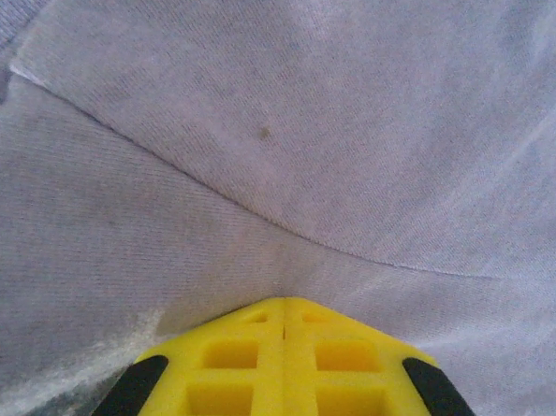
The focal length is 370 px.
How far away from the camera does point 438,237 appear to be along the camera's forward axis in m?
0.104

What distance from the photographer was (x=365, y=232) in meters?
0.095

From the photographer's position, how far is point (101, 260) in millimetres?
73

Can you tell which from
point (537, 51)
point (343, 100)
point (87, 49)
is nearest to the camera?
point (87, 49)

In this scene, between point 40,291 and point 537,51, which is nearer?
point 40,291

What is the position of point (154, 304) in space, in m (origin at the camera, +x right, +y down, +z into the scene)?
(-0.026, 0.020, 0.078)

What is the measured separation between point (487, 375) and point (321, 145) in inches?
4.29

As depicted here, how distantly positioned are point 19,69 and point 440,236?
0.105 meters

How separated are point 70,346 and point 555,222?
0.149m

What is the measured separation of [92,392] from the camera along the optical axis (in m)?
0.078

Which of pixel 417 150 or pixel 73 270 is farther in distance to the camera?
pixel 417 150

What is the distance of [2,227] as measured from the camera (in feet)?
0.214

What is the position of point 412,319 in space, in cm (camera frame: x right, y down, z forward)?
(4.0, 3.3, 10.8)

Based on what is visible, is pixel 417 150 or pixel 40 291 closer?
pixel 40 291

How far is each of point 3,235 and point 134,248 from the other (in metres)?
0.022

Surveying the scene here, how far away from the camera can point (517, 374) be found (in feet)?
0.452

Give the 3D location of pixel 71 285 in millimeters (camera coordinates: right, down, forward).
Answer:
(-40, 15, 71)

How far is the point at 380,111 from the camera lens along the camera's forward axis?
92 millimetres

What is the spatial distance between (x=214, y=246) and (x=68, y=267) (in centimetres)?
2.9

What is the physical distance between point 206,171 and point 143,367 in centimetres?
3.9

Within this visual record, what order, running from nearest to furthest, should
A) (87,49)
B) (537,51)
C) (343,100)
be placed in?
1. (87,49)
2. (343,100)
3. (537,51)

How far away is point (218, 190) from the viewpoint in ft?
0.262

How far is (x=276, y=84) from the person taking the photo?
8.1 cm
